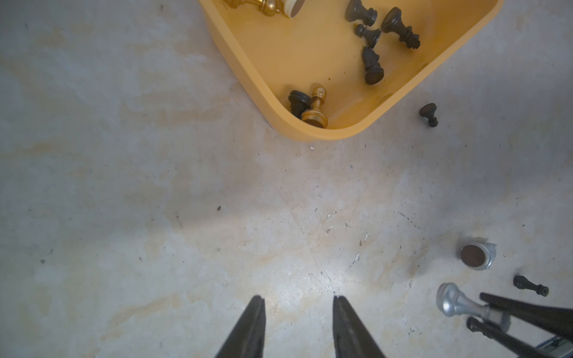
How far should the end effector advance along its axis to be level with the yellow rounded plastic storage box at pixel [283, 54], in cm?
Approximately 14.9 cm.
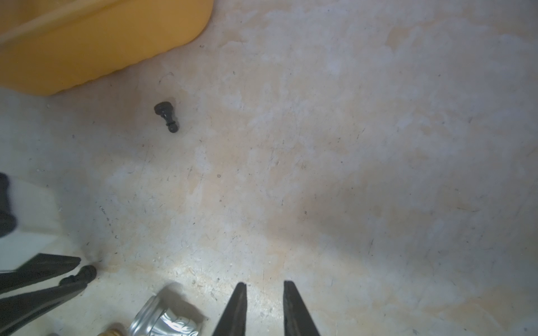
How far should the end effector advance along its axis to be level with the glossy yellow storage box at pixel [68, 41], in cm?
Approximately 9.4 cm.
